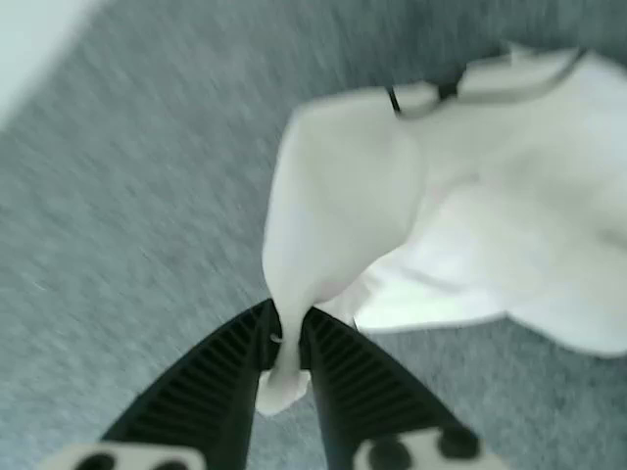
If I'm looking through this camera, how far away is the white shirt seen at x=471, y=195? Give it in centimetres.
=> About 21.7 cm.
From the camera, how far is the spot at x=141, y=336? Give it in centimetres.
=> Close to 32.8 cm.
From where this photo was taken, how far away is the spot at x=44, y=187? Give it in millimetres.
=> The camera is 350 mm from the spot at x=44, y=187.
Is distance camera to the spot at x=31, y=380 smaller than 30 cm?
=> no
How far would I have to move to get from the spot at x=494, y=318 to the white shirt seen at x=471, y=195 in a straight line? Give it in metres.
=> roughly 0.076 m
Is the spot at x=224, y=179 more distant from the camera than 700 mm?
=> no
